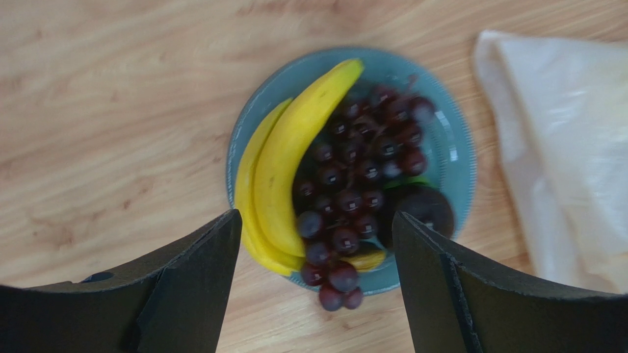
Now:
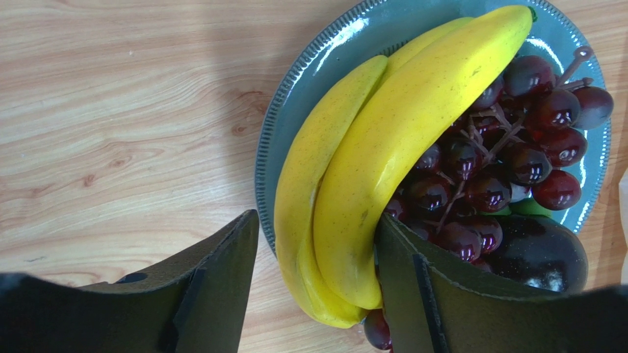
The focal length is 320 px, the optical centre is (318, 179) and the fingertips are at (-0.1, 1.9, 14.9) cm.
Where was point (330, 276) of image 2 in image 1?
[266, 230]
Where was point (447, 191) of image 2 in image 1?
[340, 172]
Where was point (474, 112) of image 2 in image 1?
[350, 121]
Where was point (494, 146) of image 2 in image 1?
[371, 141]
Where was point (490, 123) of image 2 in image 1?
[366, 127]
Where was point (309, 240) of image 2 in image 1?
[251, 207]
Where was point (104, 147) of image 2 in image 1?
[136, 181]
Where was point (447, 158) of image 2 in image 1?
[340, 152]
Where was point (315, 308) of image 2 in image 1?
[258, 254]
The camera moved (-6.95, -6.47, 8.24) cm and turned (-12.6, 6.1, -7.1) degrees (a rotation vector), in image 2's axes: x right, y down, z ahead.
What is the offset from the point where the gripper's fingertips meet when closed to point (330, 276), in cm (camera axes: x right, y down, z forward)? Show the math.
Match in image 1: (266, 230)
Lens distortion: small
Without the rotation = (266, 230) rotated by (12.6, -6.1, 7.1) degrees = (229, 151)
Disparity in y = 151 - 276 = -125 px
Pixels from centre = 151 - 179 = -28 px
Depth = (focal length × move down - pixels from centre × move ahead) / disparity = (320 × (-6.47) - (-28) × 8.24) / (-125) = (-2070.4 - (-230.72)) / (-125) = -1839.68 / (-125) = 14.7 cm
Right of the camera = (x - centre x) × depth / focal length = (330 - 318) × 14.7 / 320 = 0.6 cm
Down from the camera = (y - centre y) × depth / focal length = (276 - 179) × 14.7 / 320 = 4.5 cm
Offset = (right, down, depth) - fingertips = (0.6, 4.5, 14.7) - (-0.1, 1.9, 14.9) = (0.7, 2.6, -0.2) cm
Between the fingers? maybe
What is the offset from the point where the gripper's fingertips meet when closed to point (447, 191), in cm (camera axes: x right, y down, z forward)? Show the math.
Match in image 1: (340, 172)
Lens distortion: small
Without the rotation = (340, 172) rotated by (12.6, -6.1, 7.1) degrees = (311, 101)
Disparity in x = 311 - 447 = -136 px
Pixels from centre = 311 - 318 = -7 px
Depth = (focal length × move right - pixels from centre × move ahead) / disparity = (320 × (-6.95) - (-7) × 8.24) / (-136) = (-2224 - (-57.68)) / (-136) = -2166.32 / (-136) = 15.9 cm
Right of the camera = (x - centre x) × depth / focal length = (447 - 318) × 15.9 / 320 = 6.4 cm
Down from the camera = (y - centre y) × depth / focal length = (191 - 179) × 15.9 / 320 = 0.6 cm
Offset = (right, down, depth) - fingertips = (6.4, 0.6, 15.9) - (-0.1, 1.9, 14.9) = (6.5, -1.3, 1.0) cm
Between the fingers? no
